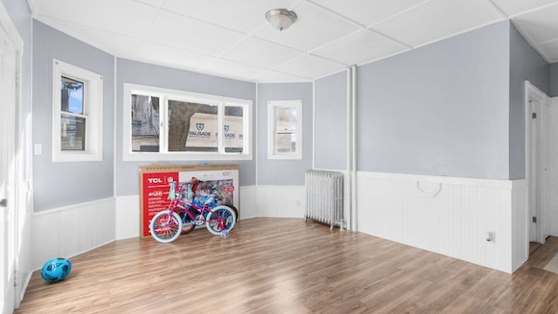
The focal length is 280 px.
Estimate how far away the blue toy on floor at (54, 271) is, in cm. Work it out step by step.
Edges: (40, 270), (71, 270)
Physical size ~ 30.0 cm
Apparent size = 71 - 40 = 31 px
Depth = focal length * physical size / apparent size = 280 * 30.0 / 31 = 271.0 cm
